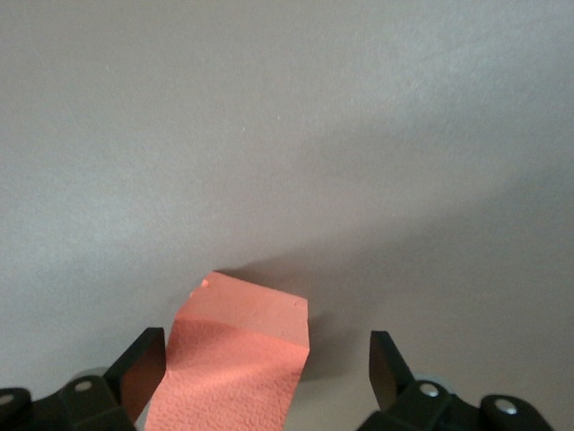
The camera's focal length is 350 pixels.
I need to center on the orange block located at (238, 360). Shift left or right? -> The answer is left.
